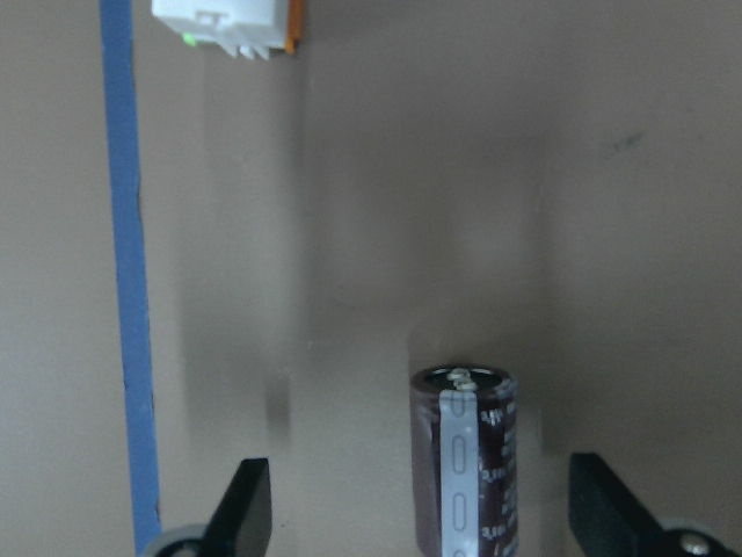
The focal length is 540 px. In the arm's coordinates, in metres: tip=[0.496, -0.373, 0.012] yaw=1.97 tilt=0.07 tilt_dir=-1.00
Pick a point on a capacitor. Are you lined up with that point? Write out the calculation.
Capacitor: pixel (462, 405)
Going straight down, the gripper lands at: (415, 473)
Error right in the image ≈ 0.012 m
Error up in the image ≈ 0.026 m
Image right, in the arm's axes = (cos(yaw), sin(yaw)) = (cos(1.97), sin(1.97)) = (-0.389, 0.921)
Image up, in the arm's axes = (-sin(yaw), cos(yaw)) = (-0.921, -0.389)
Move = error right × image right + error up × image up = 0.012 × (-0.389, 0.921) + 0.026 × (-0.921, -0.389) = (-0.029, 0.001) m
Goal = tip + move = (0.496, -0.373) + (-0.029, 0.001) = (0.467, -0.372) m
Distance to move = √((-0.029)² + 0.001²) = 0.029 m
Lined up (within 0.02 m)? 0.029 ≥ 0.02, so no
